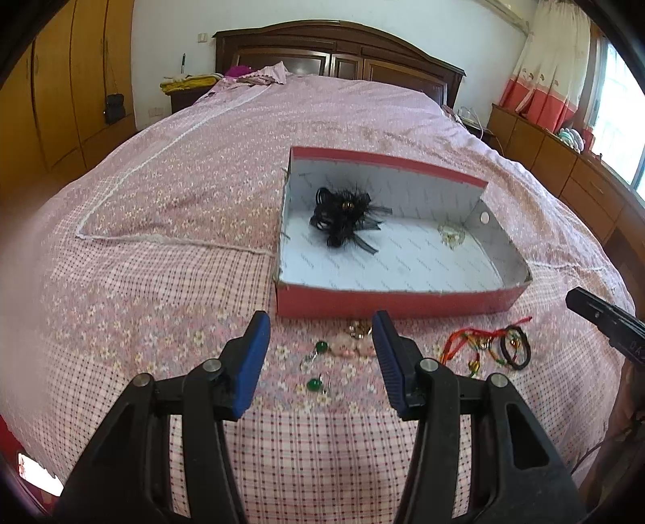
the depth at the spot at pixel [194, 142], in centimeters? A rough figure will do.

47 cm.

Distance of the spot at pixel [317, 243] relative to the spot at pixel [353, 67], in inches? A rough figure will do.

74 in.

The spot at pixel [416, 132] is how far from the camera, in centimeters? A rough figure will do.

73 cm.

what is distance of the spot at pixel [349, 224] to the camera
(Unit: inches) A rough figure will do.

10 in.

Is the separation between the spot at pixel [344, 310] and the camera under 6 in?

Nope.

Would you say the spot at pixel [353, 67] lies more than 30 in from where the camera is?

Yep.

